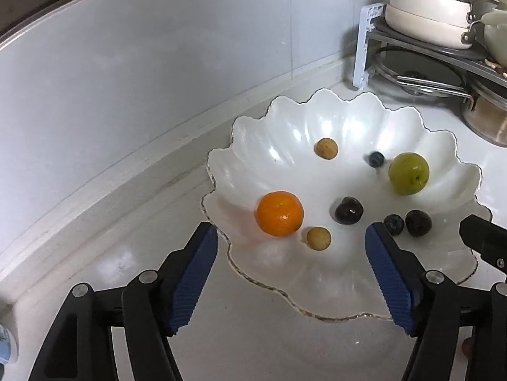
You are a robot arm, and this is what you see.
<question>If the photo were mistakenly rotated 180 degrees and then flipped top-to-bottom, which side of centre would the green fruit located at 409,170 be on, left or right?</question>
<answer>left</answer>
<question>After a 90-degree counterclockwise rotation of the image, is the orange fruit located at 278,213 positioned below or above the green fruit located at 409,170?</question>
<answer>below</answer>
